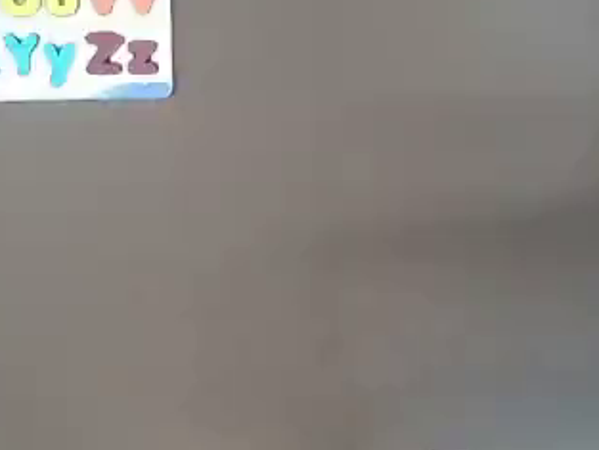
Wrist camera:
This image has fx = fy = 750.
What's the range from the camera to the spot at pixel (343, 234)? ~61.3 centimetres
Let me know the depth of the spot at pixel (110, 150). ~58.5 centimetres
The spot at pixel (366, 77) from the spot at pixel (209, 71), distance? ~12.3 centimetres
What's the range from the camera to the spot at pixel (66, 209)? ~59.2 centimetres
Distance of the spot at pixel (366, 77) from the lens? ~58.8 centimetres
Tell me how far it is between the spot at pixel (110, 150) and the spot at pixel (521, 180). ~33.3 centimetres
